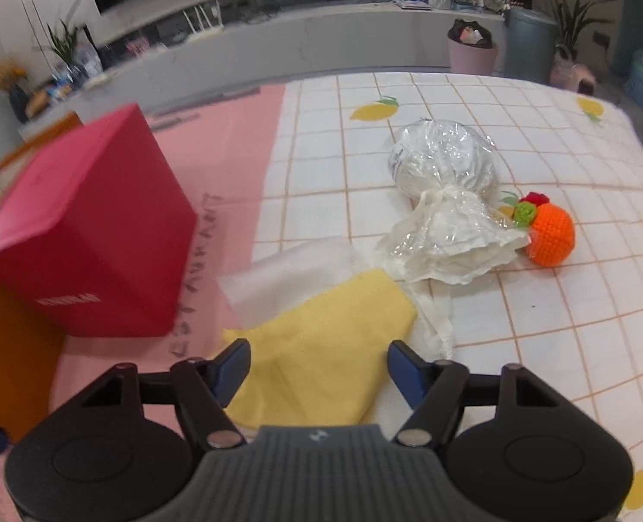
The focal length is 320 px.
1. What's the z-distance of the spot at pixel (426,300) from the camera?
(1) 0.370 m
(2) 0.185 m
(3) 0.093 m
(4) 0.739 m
2
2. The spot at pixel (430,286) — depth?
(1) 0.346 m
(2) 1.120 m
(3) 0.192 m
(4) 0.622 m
3
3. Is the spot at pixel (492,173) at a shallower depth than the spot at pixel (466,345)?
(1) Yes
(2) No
2
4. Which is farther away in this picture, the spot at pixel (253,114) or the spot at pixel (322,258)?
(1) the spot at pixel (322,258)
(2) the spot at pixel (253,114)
2
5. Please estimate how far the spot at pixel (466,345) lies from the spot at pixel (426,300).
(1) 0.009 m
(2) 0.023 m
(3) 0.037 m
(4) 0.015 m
3
